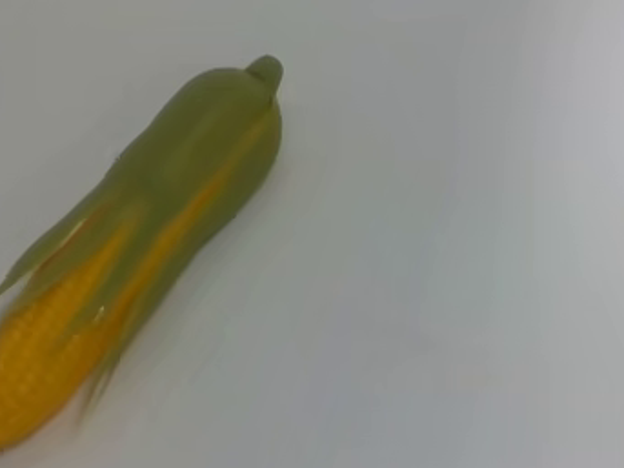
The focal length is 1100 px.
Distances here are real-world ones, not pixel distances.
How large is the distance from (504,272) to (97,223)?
15.7cm

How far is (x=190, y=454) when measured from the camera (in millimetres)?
399

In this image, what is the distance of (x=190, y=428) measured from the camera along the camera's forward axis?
405 millimetres

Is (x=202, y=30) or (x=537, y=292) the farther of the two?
(x=202, y=30)

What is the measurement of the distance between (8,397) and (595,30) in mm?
305

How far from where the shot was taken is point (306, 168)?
478 millimetres

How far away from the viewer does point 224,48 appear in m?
0.53

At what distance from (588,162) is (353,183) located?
0.325 ft

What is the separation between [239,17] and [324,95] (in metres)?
0.07

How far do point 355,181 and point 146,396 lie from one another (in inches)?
5.01

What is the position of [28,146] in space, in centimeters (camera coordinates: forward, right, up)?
(50.5, -12.7, 3.9)

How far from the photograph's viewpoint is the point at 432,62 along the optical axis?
0.51 metres

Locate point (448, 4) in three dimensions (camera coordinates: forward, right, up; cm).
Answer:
(53.3, 6.6, 11.0)

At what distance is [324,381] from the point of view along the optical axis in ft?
1.35

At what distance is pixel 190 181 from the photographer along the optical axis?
1.382 ft

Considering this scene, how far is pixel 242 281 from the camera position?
44.3cm

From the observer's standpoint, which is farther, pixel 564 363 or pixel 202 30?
pixel 202 30

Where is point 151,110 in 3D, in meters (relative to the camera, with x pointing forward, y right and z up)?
(0.511, -0.073, 0.056)

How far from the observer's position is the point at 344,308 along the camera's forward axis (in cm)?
43.0

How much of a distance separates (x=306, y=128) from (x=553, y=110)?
0.11 m

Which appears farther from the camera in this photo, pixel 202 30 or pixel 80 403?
pixel 202 30
